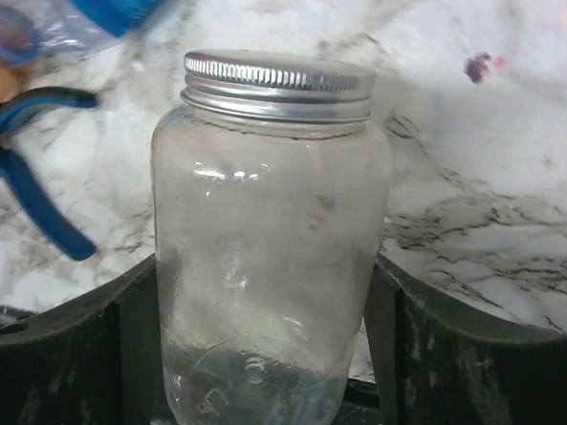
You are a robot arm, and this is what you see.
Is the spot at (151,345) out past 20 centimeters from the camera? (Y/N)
N.

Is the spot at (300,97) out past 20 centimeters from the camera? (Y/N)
N.

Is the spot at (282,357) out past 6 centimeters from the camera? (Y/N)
Y.

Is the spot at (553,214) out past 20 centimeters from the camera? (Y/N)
N.

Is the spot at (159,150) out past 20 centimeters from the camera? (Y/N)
N.

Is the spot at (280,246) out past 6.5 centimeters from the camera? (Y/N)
Y.

